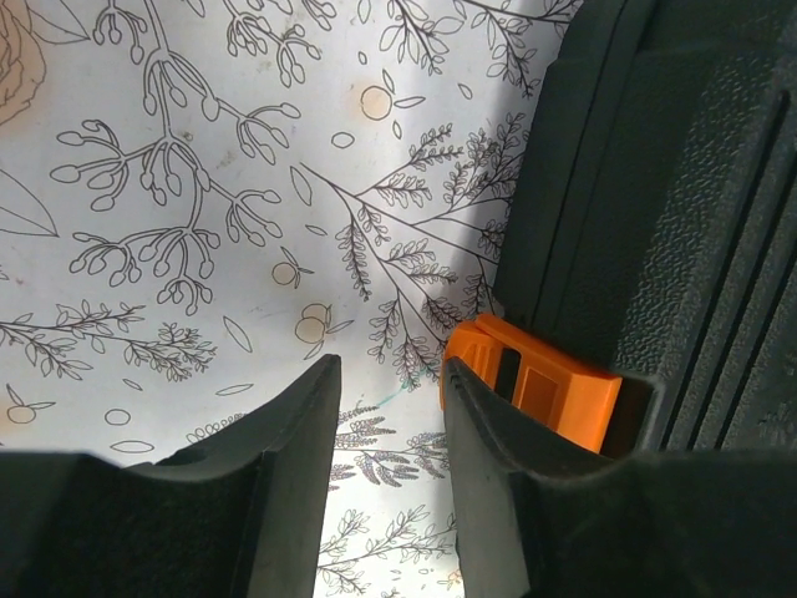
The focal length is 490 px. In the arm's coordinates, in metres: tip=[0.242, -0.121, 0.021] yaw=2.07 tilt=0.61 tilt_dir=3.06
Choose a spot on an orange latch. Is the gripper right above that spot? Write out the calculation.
Orange latch: at (568, 395)
Going straight down, the gripper lands at: (374, 346)
Error right in the picture ≈ 0.033 m
Error up in the picture ≈ 0.006 m (measured parallel to the ground, though from here the point appears below the landing spot)
Picture right, in the arm's axes = (cos(yaw), sin(yaw)) = (cos(2.07), sin(2.07)) = (-0.479, 0.878)
Picture up, in the arm's axes = (-sin(yaw), cos(yaw)) = (-0.878, -0.479)
Move = error right × picture right + error up × picture up = 0.033 × (-0.479, 0.878) + 0.006 × (-0.878, -0.479) = (-0.021, 0.026) m
New position = tip + move = (0.242, -0.121) + (-0.021, 0.026) = (0.221, -0.095) m
Distance to move = √((-0.021)² + 0.026²) = 0.033 m
Lined up (within 0.02 m)? 0.033 ≥ 0.02, so no
